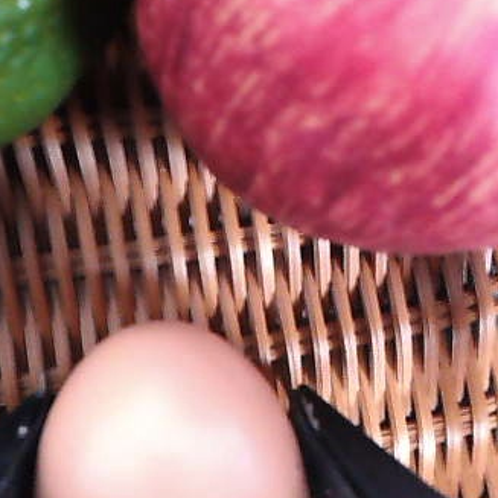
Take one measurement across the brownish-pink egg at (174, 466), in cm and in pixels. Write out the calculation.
Real size ≈ 3.8 cm
Edges: (37, 466), (302, 466)
Size in the image = 302 − 37 = 265 px
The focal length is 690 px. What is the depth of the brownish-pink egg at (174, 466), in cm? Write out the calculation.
Distance = focal length × real size ÷ size in the image = 690 × 3.8 ÷ 265 = 9.9 cm
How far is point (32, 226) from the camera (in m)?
0.124
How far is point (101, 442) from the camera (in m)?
0.093
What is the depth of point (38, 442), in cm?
10.5
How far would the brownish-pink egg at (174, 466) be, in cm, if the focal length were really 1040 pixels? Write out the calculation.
Distance = focal length × real size ÷ size in the image = 1040 × 3.8 ÷ 265 = 14.9 cm
